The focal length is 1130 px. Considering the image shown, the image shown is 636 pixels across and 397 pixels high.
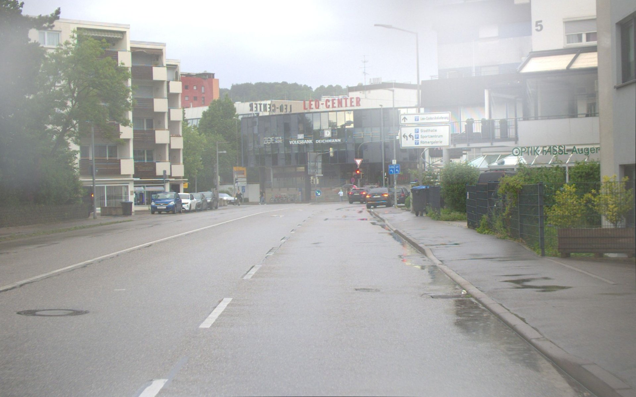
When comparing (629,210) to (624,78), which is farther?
(624,78)

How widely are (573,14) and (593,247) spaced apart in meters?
35.3

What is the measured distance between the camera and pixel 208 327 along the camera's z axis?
38.5 ft

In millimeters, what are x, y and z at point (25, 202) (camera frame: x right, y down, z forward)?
(-12295, 325, 47951)

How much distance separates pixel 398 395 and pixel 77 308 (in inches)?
250

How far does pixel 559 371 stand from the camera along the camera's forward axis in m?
9.16

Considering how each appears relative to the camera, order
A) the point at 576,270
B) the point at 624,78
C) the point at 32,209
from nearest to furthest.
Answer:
1. the point at 576,270
2. the point at 624,78
3. the point at 32,209

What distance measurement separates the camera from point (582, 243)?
69.3 feet

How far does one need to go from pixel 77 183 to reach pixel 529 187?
120 ft

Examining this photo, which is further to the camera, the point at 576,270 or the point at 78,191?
the point at 78,191

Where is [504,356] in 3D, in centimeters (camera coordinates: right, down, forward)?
(164, 141, 987)

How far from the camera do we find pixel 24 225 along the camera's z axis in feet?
153

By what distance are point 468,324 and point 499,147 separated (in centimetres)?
1516

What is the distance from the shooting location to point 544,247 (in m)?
23.1

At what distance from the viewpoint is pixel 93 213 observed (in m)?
58.8

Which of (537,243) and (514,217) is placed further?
(514,217)

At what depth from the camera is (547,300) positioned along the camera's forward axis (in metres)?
13.5

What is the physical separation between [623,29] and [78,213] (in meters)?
37.4

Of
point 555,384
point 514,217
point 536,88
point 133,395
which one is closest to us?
point 133,395

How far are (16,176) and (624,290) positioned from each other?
3680 centimetres

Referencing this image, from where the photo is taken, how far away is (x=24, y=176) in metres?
48.0

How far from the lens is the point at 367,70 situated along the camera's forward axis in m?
50.2

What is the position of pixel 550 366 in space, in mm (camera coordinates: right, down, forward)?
(1921, 1404, 9302)
